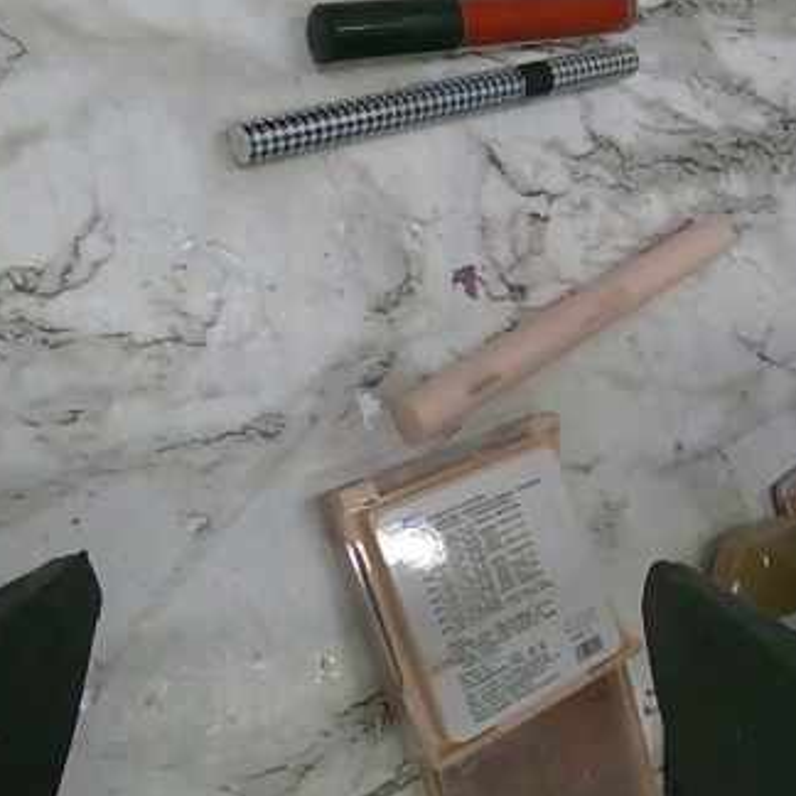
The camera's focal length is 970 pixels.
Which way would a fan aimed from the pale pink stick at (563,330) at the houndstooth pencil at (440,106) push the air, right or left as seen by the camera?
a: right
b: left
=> b
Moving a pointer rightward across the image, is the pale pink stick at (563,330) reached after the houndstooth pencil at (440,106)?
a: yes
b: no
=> a
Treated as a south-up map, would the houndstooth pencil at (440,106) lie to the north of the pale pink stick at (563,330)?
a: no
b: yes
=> a
